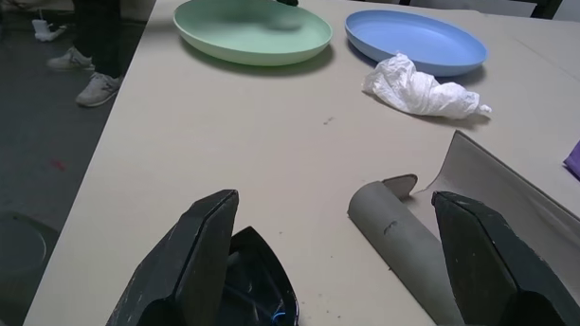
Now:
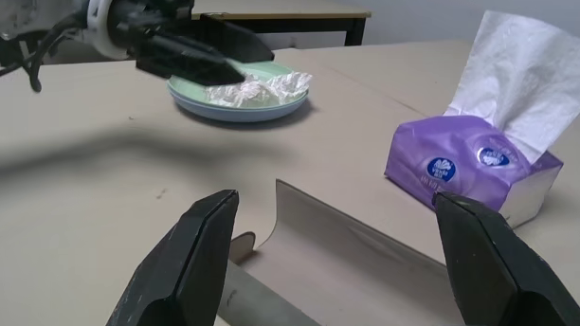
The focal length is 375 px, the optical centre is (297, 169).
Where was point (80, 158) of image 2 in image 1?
[259, 72]
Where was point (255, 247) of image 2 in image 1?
[412, 192]
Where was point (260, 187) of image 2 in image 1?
[422, 138]
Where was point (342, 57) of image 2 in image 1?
[528, 29]
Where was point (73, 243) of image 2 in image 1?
[249, 140]
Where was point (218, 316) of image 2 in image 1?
[369, 242]
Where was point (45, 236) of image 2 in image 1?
[228, 129]
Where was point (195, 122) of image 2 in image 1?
[364, 63]
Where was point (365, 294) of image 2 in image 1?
hidden
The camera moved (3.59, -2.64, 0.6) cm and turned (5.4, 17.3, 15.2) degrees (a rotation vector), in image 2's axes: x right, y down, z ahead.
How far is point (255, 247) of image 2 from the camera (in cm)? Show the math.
In image 1: (412, 192)
Lens distortion: small
Without the rotation = (412, 192) rotated by (-5.4, -17.3, -15.2) degrees = (303, 211)
Shift in x = 303 - 255 = 48 px
Pixels from centre = 303 - 297 = 6 px
Depth = (focal length × move right - pixels from centre × move ahead) / shift = (375 × 3.59 - 6 × 0.6) / 48 = (1346.25 - 3.6) / 48 = 1342.65 / 48 = 28.0 cm
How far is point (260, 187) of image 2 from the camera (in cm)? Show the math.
In image 1: (422, 138)
Lens distortion: small
Without the rotation = (422, 138) rotated by (-5.4, -17.3, -15.2) degrees = (298, 158)
Shift in x = 298 - 260 = 38 px
Pixels from centre = 298 - 297 = 1 px
Depth = (focal length × move right - pixels from centre × move ahead) / shift = (375 × 3.59 - 1 × 0.6) / 38 = (1346.25 - 0.6) / 38 = 1345.65 / 38 = 35.4 cm
